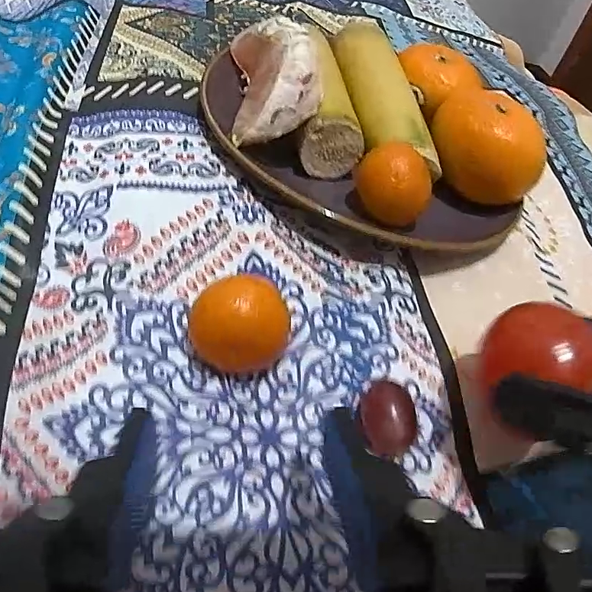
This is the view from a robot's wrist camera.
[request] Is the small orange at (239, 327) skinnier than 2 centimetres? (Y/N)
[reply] N
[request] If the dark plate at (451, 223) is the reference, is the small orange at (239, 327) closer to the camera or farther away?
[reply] closer
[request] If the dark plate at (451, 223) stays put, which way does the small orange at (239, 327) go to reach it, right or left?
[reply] right
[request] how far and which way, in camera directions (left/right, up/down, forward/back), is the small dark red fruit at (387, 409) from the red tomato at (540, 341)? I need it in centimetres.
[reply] left by 4.3; down by 2.5; forward by 2.7
